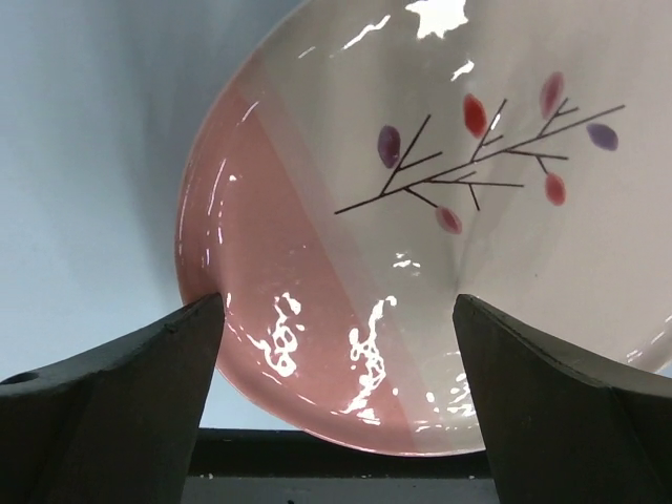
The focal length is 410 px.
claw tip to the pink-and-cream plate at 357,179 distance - 45mm
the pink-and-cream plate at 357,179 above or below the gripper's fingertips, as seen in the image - above
